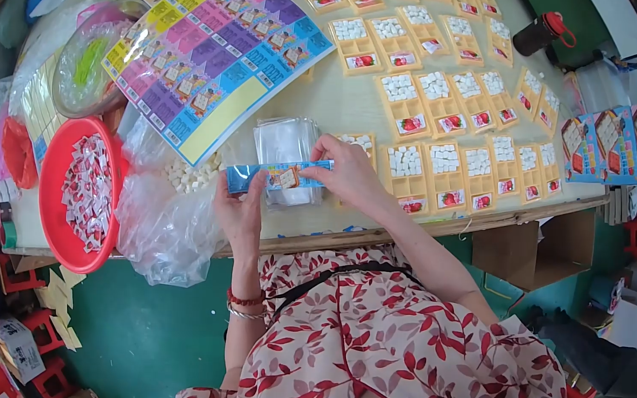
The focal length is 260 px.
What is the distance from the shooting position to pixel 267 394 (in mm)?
174

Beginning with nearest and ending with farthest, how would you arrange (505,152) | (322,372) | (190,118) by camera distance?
1. (322,372)
2. (190,118)
3. (505,152)

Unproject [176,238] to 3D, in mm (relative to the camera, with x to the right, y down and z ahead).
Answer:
(-226, 62, 368)

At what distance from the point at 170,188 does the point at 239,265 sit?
216 millimetres

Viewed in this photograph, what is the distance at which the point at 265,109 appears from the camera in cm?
43.6

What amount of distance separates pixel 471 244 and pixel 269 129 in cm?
111.8

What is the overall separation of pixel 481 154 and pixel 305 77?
380 millimetres

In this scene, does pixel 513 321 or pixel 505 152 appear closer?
pixel 513 321

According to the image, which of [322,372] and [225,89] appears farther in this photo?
[225,89]

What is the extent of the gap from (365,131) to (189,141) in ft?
0.989

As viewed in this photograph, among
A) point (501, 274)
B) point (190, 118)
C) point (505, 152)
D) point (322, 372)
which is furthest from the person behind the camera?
point (501, 274)

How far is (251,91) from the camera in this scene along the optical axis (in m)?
0.383

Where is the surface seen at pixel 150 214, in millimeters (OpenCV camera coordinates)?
(-277, 23, 365)

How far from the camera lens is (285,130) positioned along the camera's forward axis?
0.379 m

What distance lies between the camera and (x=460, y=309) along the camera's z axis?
9.41 inches

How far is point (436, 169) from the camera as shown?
45.3 centimetres

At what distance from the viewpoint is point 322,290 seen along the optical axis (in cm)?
35.4

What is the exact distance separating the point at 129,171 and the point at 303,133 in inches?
12.58

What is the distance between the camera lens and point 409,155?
45.1 centimetres

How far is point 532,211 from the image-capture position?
1.485 feet

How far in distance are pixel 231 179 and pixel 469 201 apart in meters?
0.431

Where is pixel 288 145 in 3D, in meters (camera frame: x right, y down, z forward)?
(-0.044, -0.079, 0.376)

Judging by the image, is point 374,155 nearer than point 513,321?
No
